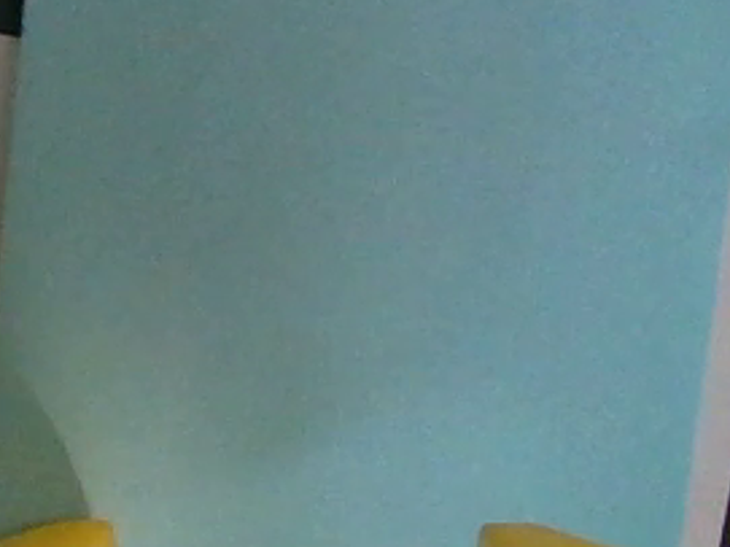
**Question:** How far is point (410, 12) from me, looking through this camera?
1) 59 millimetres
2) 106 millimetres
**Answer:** 2)

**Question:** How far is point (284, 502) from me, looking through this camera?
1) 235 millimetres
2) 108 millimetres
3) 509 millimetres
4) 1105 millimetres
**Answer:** 2)

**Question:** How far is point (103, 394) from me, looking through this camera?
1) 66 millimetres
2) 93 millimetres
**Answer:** 2)

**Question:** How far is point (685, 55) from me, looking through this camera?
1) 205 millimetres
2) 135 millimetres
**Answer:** 2)

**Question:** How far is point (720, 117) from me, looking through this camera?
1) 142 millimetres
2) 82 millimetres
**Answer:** 1)

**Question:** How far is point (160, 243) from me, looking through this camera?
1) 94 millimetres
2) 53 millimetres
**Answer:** 1)

